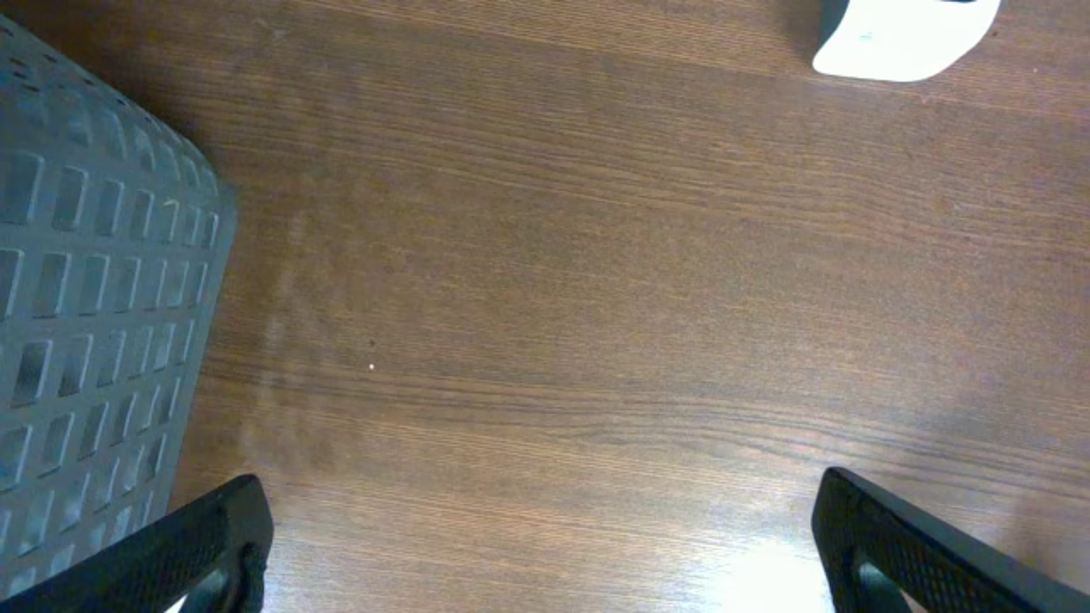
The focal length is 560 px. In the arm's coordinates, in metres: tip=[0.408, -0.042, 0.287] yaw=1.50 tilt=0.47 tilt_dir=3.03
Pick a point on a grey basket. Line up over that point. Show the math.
Grey basket: at (114, 198)
Where the gripper would land: (536, 361)
Gap right in the image ≈ -0.190 m
Gap up in the image ≈ 0.084 m
Image right, in the arm's axes = (cos(yaw), sin(yaw)) = (cos(1.50), sin(1.50)) = (0.071, 0.997)
Image up, in the arm's axes = (-sin(yaw), cos(yaw)) = (-0.997, 0.071)
Move = gap right × image right + gap up × image up = -0.190 × (0.071, 0.997) + 0.084 × (-0.997, 0.071) = (-0.097, -0.183) m
Goal = tip + move = (0.408, -0.042) + (-0.097, -0.183) = (0.311, -0.225) m
Distance to move = √((-0.097)² + (-0.183)²) = 0.207 m
Lined up already (within 0.02 m)? 0.207 ≥ 0.02, so no
